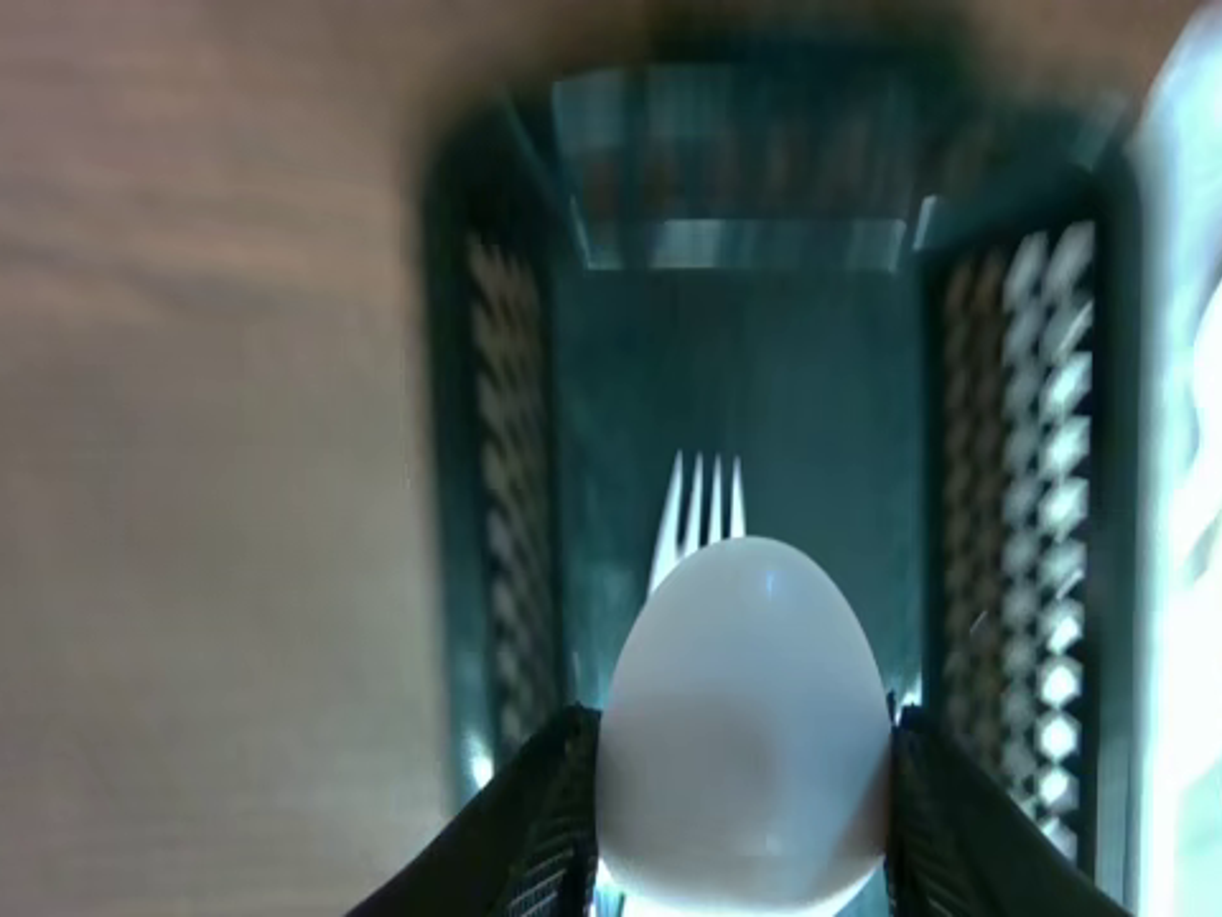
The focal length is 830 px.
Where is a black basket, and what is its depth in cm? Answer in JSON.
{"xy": [780, 253], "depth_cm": 21.6}
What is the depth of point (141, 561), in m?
0.210
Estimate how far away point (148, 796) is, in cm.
21.7
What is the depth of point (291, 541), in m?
0.214
